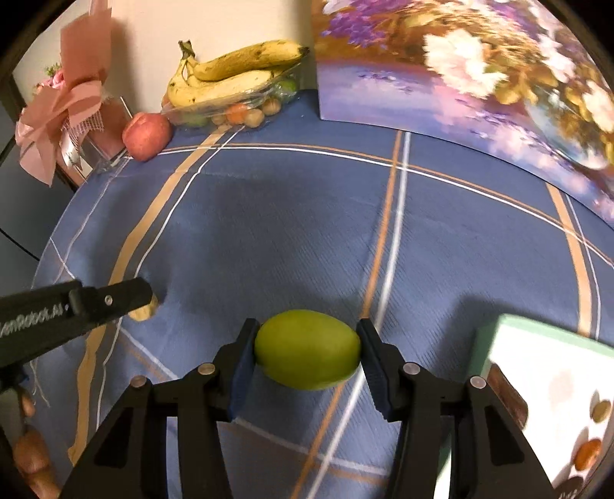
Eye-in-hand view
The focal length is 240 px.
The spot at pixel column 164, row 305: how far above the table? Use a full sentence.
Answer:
Measured up from the table, the spot at pixel column 164, row 305 is at 0.0 centimetres.
